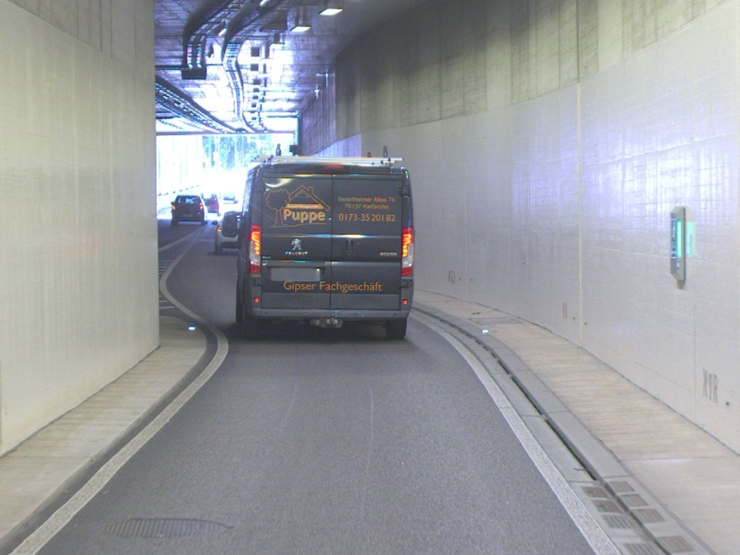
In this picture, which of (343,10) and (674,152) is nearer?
(674,152)

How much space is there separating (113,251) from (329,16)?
21.0m

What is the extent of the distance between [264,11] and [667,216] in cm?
2121

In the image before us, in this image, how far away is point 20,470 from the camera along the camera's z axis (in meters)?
12.8

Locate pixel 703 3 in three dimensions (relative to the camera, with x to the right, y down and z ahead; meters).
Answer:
(2.53, -2.06, 15.33)

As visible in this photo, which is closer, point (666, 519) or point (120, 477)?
point (666, 519)

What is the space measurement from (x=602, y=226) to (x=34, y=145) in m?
9.86

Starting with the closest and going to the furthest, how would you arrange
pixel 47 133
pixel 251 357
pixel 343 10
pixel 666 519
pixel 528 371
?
pixel 666 519, pixel 47 133, pixel 528 371, pixel 251 357, pixel 343 10

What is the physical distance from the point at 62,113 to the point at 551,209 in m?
12.7

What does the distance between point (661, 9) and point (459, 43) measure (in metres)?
17.5

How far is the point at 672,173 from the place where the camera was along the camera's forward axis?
17.0 meters

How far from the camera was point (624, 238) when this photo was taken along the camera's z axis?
20447 mm

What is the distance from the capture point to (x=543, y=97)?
27.9 meters

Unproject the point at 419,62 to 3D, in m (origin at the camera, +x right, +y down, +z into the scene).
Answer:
(0.94, -4.05, 38.42)

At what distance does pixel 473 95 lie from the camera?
1331 inches

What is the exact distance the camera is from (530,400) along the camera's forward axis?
1794 centimetres

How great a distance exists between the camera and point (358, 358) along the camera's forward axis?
22.5 metres

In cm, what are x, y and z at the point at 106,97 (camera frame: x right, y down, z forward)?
(-230, -155, 1771)

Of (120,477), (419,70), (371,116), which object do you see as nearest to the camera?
(120,477)

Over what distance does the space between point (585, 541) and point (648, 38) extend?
9.02 metres

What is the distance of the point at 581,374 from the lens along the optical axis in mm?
20053

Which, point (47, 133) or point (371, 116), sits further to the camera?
point (371, 116)

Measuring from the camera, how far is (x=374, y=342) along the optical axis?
24.7 meters
